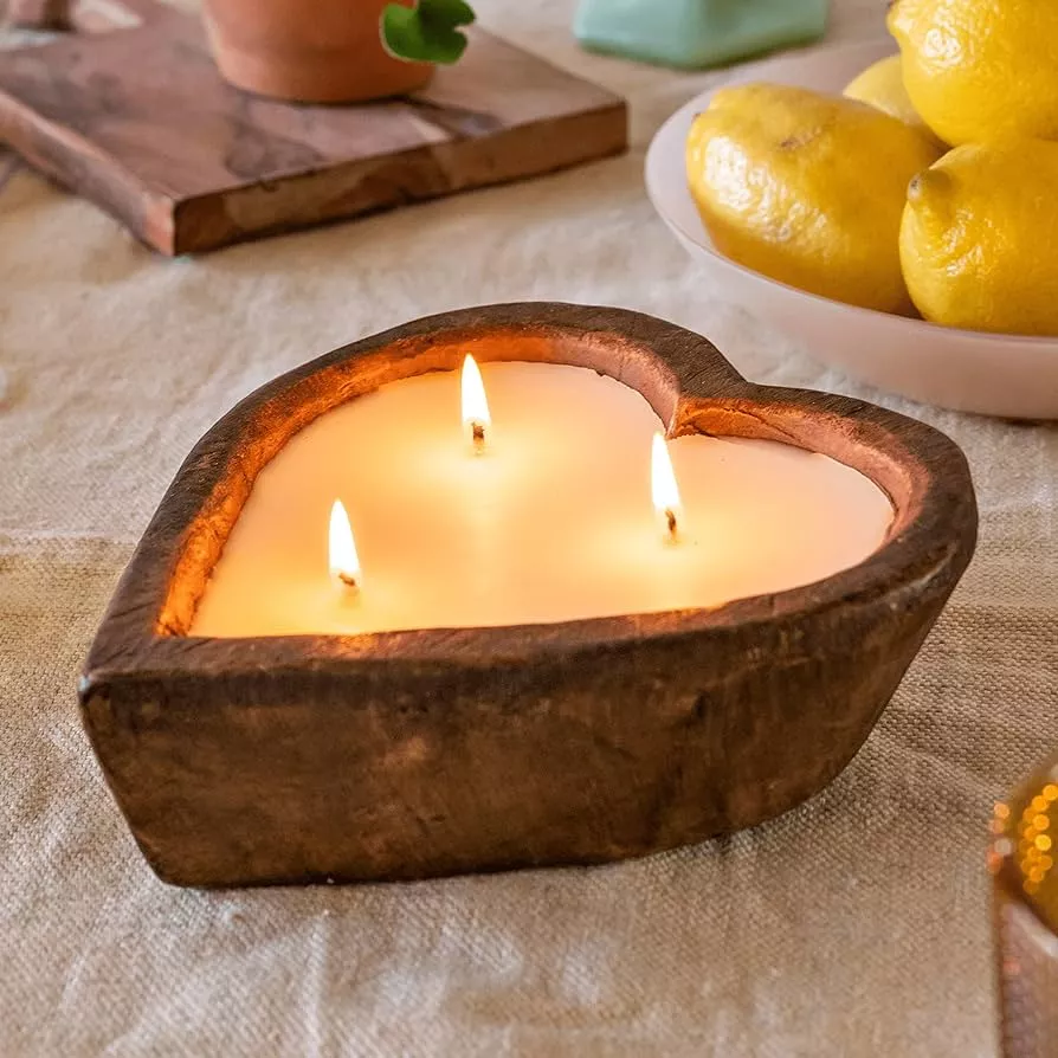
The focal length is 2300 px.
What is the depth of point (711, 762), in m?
0.527
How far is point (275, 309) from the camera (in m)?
0.827
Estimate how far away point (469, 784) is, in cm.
52.2
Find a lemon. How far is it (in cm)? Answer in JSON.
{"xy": [807, 188], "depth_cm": 70.5}
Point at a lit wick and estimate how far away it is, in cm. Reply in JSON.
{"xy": [665, 489], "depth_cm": 56.2}
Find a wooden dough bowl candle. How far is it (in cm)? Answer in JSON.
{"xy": [507, 688], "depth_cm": 50.0}
